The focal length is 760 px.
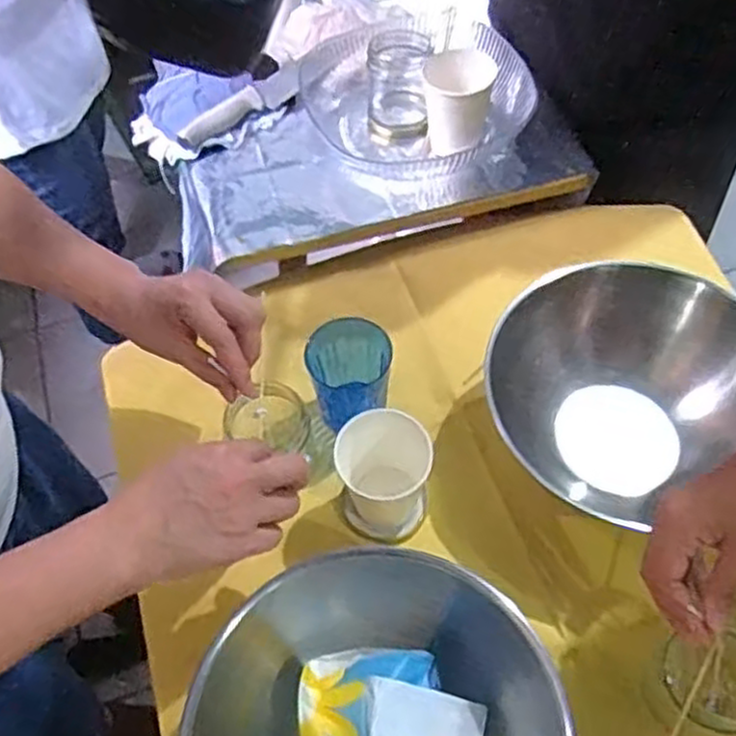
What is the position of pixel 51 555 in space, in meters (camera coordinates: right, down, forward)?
(-0.188, 0.111, 0.454)

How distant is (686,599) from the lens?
464 mm

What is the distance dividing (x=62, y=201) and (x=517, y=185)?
69.1 cm

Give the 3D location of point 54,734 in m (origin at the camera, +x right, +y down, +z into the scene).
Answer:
(-0.447, 0.522, 1.087)

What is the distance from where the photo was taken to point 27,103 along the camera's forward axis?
1.007 m

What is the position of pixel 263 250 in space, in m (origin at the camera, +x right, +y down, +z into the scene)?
(-0.103, -0.115, 0.749)

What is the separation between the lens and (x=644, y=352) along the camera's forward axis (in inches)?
24.47

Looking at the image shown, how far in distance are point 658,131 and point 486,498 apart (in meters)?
0.566

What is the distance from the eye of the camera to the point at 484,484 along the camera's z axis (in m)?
0.645

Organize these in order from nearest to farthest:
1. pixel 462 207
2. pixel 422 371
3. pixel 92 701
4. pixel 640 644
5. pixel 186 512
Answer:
pixel 186 512
pixel 640 644
pixel 422 371
pixel 462 207
pixel 92 701

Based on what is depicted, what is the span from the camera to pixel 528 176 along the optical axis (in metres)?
0.788

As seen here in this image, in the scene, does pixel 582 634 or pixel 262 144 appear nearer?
pixel 582 634

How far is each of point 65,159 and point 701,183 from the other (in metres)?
0.864

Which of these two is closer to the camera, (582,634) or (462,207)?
(582,634)

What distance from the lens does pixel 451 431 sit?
67.3 cm

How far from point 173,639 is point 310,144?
52.9 centimetres

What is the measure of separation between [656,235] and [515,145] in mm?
167

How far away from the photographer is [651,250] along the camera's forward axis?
2.493 feet

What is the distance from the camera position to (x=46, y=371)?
5.119ft

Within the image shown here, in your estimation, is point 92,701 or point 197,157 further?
point 92,701

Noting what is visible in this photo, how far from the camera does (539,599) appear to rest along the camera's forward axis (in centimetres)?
58.8

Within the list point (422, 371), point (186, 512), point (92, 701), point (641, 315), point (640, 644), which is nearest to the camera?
point (186, 512)

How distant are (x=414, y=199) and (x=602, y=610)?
16.75 inches
